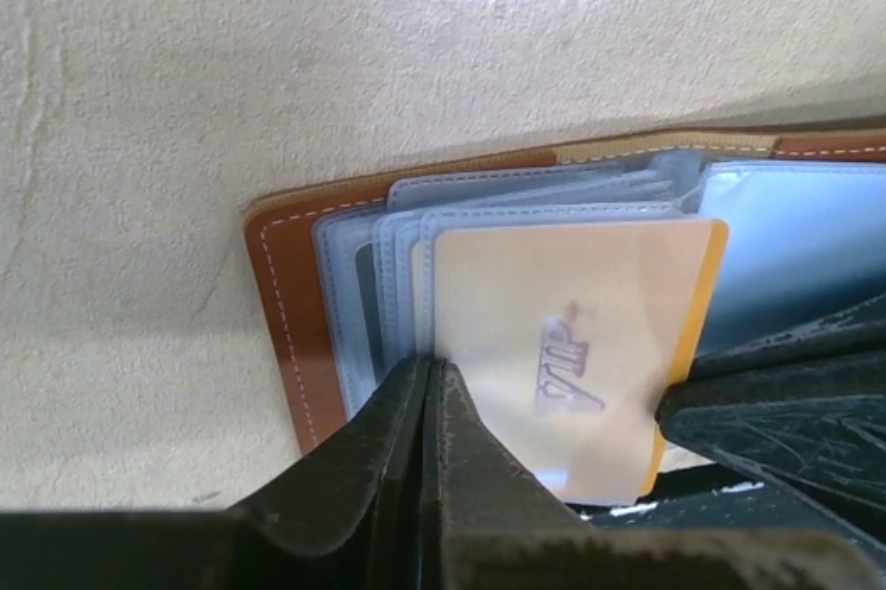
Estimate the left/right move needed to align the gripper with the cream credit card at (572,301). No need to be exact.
3 cm to the right
